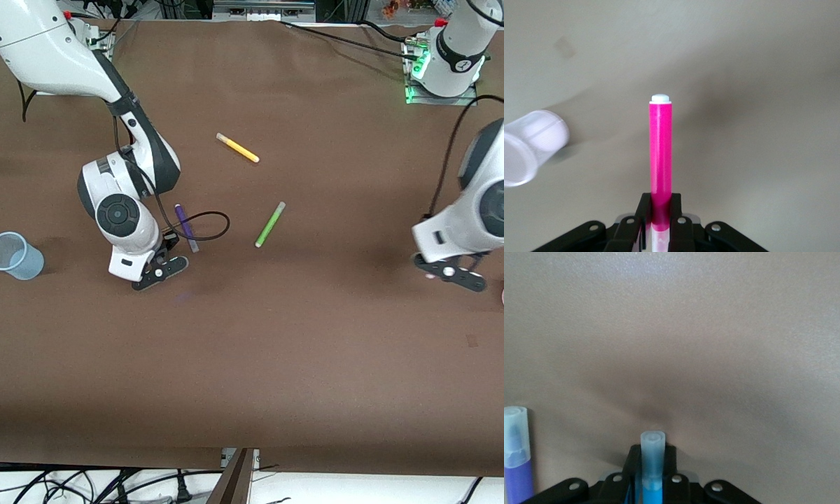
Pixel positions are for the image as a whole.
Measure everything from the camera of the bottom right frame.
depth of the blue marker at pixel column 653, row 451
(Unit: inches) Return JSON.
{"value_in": 5.6}
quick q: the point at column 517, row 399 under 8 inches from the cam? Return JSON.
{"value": true}
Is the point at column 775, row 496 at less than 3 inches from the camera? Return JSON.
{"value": false}
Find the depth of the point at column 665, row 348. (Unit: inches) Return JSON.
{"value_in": 5.5}
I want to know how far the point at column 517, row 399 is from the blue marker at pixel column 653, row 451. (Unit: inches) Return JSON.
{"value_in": 3.6}
